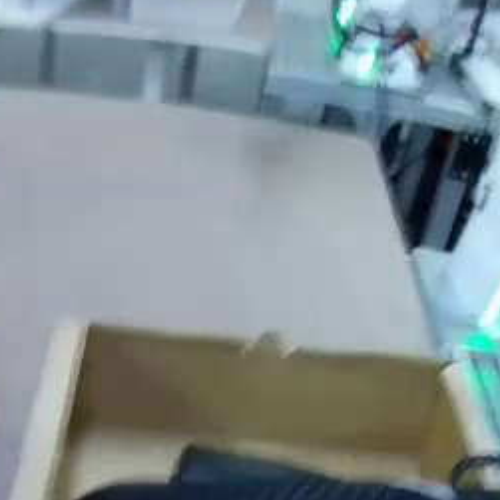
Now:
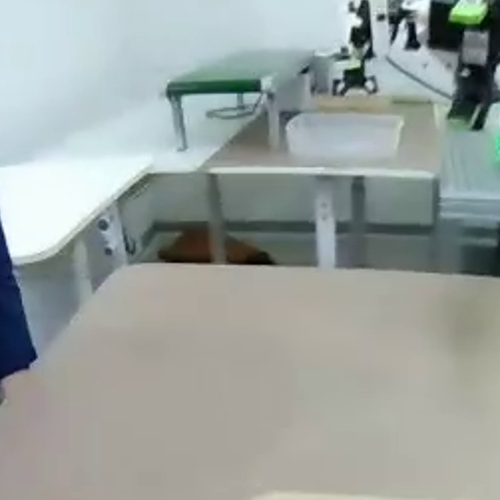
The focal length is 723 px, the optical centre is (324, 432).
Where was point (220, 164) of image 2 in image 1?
[61, 23]
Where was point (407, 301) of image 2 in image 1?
[217, 134]
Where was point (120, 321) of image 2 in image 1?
out of view
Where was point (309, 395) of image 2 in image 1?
[119, 192]
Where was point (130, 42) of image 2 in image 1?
out of view
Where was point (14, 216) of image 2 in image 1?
out of view
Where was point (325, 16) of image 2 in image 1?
out of view
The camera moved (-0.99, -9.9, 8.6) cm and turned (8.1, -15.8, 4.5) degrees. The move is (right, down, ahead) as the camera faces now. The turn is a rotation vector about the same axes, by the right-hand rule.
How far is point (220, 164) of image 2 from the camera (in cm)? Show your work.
Same point in image 1: (61, 23)
Lens distortion: too large to triangulate
Depth ≈ 176.9 cm
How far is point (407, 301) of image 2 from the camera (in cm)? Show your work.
Same point in image 1: (217, 134)
Lens distortion: too large to triangulate
Depth ≈ 82.1 cm
